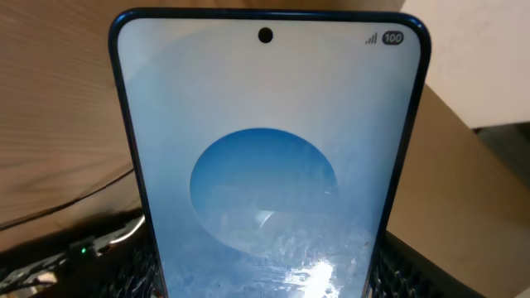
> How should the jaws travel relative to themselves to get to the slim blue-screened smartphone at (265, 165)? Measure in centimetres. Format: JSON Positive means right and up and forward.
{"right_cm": 0.1, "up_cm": 3.6, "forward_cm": -0.8}
